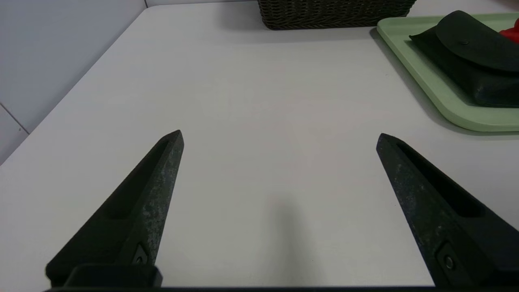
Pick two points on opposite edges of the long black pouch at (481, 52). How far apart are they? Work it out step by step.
Physical size ≈ 7.7 cm
Edge pixels: (454, 82), (499, 34)
Size in the image = √((499 − 454)² + (82 − 34)²) = 66 px
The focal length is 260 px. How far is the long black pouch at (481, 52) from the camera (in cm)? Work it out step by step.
Depth = focal length × physical size ÷ size in the image = 260 × 7.7 ÷ 66 = 30.3 cm
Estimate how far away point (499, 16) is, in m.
0.409
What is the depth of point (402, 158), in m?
0.102
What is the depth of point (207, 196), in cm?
20.6
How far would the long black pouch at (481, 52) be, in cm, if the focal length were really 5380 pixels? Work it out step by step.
Depth = focal length × physical size ÷ size in the image = 5380 × 7.7 ÷ 66 = 627.7 cm
